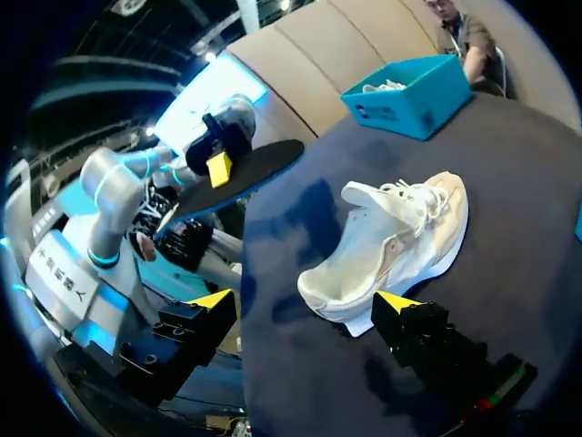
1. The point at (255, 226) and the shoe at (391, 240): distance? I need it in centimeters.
61.7cm
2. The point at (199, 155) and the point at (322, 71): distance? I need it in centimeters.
210.5cm
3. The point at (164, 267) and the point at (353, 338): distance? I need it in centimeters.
246.4cm
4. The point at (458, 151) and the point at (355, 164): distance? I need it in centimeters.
29.7cm
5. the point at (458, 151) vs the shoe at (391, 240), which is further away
the point at (458, 151)
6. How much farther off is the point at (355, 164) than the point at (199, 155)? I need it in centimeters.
26.2cm
